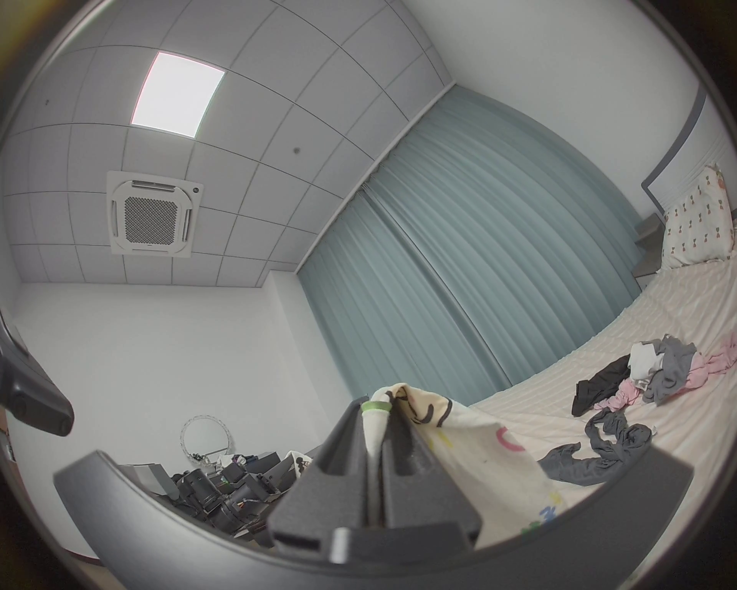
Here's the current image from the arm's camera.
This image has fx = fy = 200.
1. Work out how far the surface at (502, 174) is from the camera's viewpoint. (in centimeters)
130.8
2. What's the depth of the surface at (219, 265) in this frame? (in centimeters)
216.6
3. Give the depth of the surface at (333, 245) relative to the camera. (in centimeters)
254.8
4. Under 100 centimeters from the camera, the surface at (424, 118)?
nope
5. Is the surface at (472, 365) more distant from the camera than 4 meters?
nope
